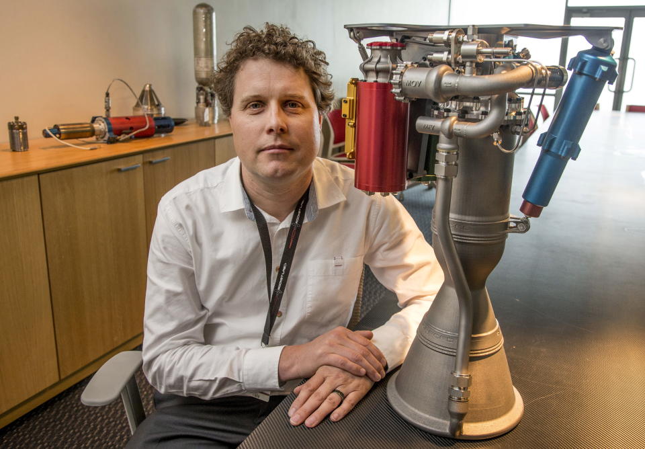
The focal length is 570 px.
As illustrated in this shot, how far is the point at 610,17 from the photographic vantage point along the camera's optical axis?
33.6 feet

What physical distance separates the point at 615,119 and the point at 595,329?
20.1 feet

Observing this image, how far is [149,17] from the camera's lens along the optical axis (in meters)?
3.24

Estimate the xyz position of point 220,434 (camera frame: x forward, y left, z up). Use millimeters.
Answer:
(1277, 228, -468)

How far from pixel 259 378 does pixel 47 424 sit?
1474mm

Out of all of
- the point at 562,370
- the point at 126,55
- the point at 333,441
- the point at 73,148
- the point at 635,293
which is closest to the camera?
the point at 333,441

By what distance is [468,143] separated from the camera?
0.76 m

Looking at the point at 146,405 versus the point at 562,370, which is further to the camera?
the point at 146,405

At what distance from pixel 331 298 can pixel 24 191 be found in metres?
1.29

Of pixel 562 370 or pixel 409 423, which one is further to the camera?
pixel 562 370

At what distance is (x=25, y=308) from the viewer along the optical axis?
2107mm

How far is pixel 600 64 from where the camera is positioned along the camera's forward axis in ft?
2.28

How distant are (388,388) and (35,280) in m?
1.70

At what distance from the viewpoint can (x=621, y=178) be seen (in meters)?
2.68

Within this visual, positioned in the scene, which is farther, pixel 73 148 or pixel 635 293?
pixel 73 148

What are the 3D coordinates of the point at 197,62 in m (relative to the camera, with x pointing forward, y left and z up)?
(3.38, 0.73, 0.96)

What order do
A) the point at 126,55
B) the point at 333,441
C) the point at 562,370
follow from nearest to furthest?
the point at 333,441, the point at 562,370, the point at 126,55

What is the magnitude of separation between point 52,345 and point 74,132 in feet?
3.02

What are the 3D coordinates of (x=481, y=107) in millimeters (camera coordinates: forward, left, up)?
(713, -198, 146)

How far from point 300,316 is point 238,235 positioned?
237mm

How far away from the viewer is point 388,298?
1.36 metres

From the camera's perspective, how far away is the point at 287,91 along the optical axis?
1.30 meters

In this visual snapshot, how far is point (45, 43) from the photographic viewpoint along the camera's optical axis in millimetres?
2643
